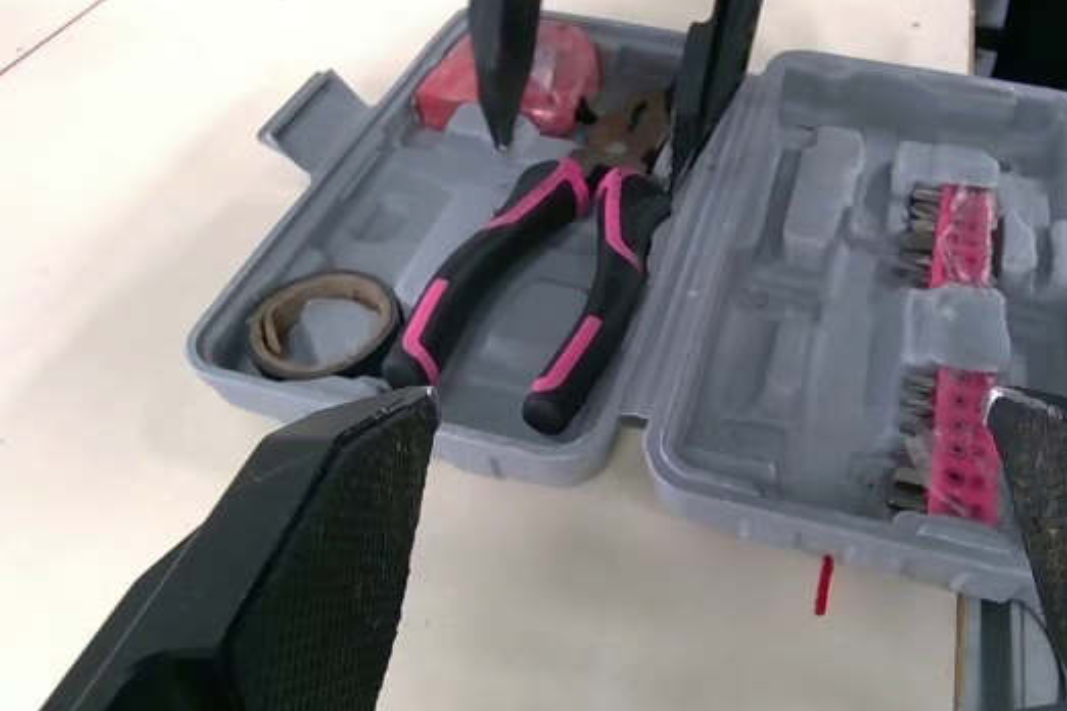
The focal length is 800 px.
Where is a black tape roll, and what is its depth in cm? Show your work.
Position in the image: (276, 313)
Edge pixels: (248, 325), (401, 325)
Size in the image = 401 - 248 = 153 px
Real size ≈ 4.4 cm
Distance from the camera = focal length · real size / size in the image = 800 · 4.4 / 153 = 23.0 cm
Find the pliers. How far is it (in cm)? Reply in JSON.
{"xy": [604, 174], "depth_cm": 26.9}
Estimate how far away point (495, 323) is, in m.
0.24
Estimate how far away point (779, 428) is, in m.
0.21
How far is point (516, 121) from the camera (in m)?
0.28
